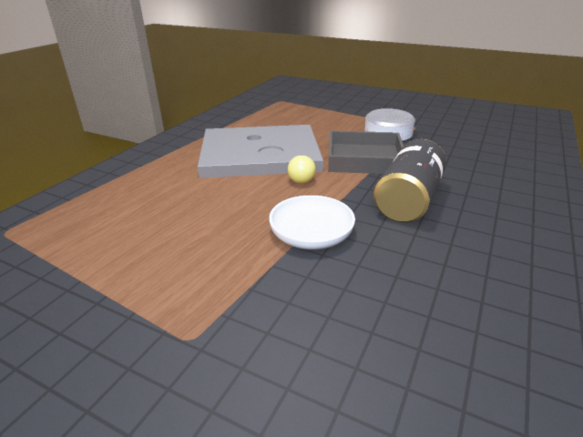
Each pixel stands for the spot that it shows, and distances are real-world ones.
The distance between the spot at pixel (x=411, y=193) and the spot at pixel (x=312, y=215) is 12.1 cm.
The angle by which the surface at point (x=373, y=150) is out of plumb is 90 degrees.
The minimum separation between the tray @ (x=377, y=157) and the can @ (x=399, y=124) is 1.3 cm.
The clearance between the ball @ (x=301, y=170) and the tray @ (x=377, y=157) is 3.1 cm.
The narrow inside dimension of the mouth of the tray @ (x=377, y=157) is 9.5 cm.
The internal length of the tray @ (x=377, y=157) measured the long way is 10.7 cm.
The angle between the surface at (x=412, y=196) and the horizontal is 90 degrees.
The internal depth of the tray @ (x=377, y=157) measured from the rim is 2.2 cm.
